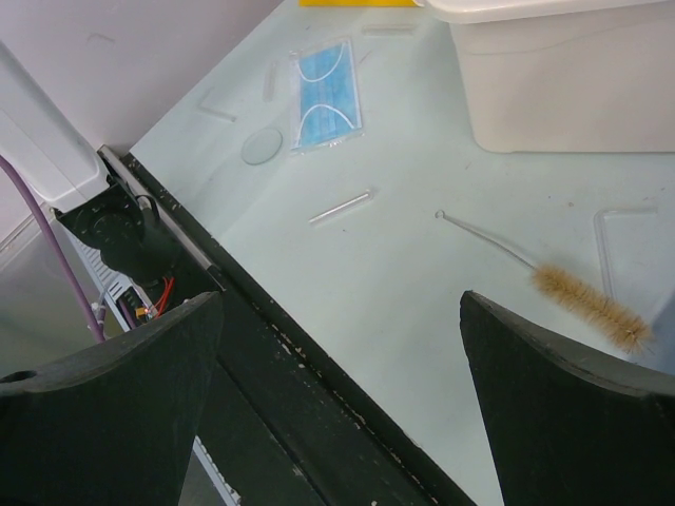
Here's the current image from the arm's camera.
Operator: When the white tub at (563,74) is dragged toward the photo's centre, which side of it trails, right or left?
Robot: right
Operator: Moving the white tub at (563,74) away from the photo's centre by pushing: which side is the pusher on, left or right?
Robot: left
